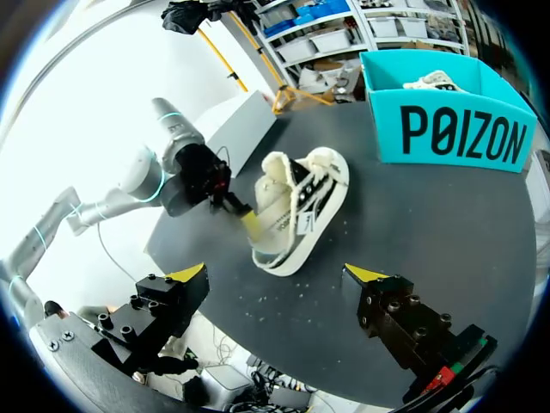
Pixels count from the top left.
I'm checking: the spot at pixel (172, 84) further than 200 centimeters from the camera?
No.
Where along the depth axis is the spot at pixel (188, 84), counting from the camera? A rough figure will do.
Around 135 centimeters.
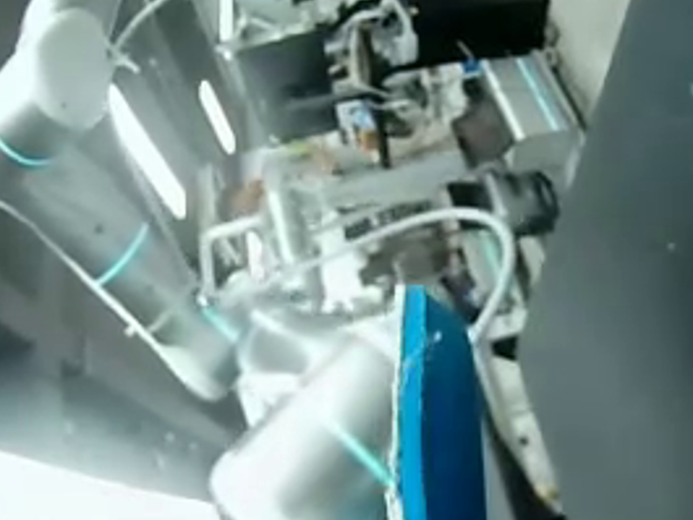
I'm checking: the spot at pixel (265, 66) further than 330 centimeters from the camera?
No.
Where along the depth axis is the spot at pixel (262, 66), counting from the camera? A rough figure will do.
Around 216 centimeters.
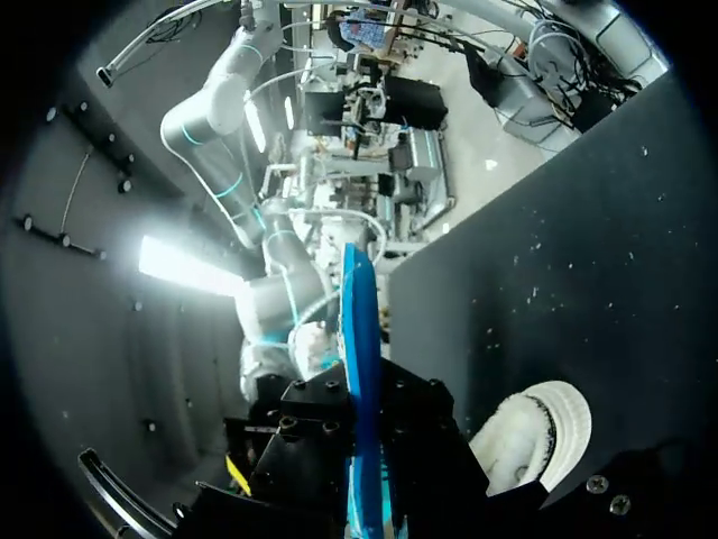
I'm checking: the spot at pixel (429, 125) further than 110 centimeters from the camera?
Yes.
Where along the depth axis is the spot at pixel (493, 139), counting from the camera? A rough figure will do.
Around 111 centimeters.
